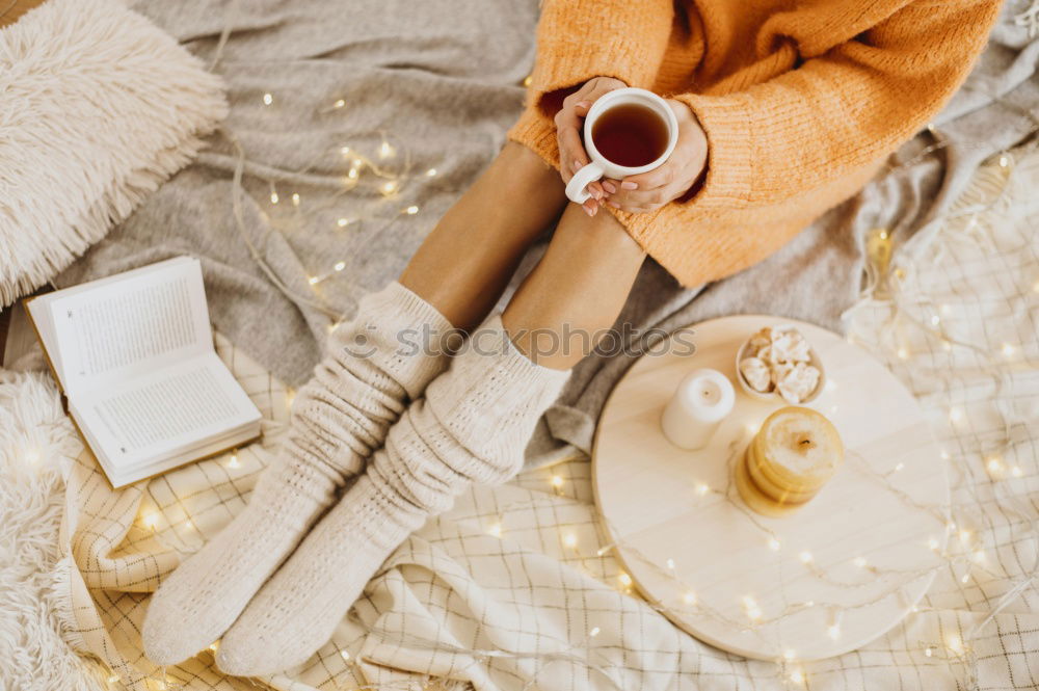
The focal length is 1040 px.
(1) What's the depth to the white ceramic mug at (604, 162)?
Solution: about 0.830 metres
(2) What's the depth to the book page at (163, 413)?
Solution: about 1.073 metres
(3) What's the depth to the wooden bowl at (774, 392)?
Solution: about 1.054 metres
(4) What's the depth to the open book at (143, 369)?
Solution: about 1.096 metres
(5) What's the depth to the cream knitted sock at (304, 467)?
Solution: about 0.972 metres
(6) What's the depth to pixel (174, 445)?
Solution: about 1.048 metres
